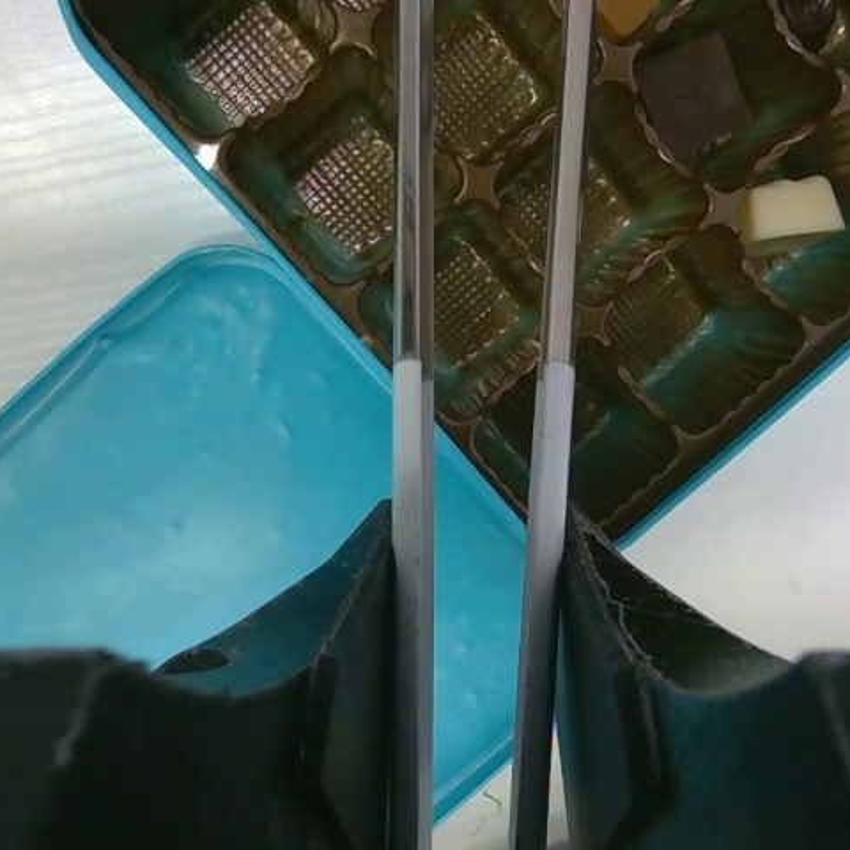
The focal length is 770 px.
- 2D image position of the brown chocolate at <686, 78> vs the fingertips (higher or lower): higher
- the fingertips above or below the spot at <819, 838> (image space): above
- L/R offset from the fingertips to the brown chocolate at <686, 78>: 5.4 centimetres right
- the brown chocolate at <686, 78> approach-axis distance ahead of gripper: 11.6 centimetres
